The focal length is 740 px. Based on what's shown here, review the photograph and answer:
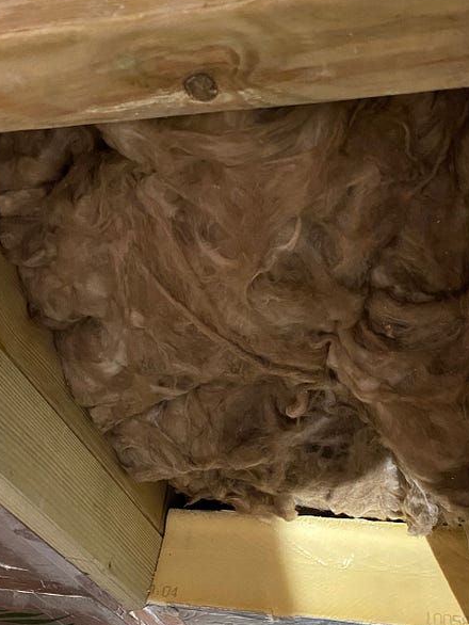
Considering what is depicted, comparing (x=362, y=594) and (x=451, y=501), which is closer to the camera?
(x=451, y=501)

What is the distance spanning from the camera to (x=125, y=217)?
0.70 metres

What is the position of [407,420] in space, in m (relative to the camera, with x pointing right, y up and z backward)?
(0.17, -0.11, -0.73)

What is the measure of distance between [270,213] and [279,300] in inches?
3.6

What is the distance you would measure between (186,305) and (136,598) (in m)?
0.50

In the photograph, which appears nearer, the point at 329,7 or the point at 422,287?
the point at 329,7

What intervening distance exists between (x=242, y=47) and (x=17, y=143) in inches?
13.9

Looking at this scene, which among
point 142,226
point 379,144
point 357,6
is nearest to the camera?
point 357,6

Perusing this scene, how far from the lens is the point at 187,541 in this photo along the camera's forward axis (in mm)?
1056

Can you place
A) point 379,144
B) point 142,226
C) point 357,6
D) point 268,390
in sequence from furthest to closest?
point 268,390 → point 142,226 → point 379,144 → point 357,6

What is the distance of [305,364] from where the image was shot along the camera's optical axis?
753 mm

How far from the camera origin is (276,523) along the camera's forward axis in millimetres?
1021

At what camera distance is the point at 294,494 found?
970mm

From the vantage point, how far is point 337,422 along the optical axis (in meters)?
0.91

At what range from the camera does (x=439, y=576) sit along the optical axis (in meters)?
0.93

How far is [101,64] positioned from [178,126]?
0.14 metres

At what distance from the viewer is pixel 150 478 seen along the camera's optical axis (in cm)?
99

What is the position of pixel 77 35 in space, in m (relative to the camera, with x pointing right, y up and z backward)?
(-0.09, 0.16, -0.44)

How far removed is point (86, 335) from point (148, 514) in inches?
13.3

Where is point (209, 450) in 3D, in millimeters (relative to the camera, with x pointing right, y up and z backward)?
(-31, -173, -917)

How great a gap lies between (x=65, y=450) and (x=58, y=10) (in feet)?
1.75

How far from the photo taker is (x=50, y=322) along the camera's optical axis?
2.68 feet

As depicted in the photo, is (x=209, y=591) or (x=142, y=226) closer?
(x=142, y=226)
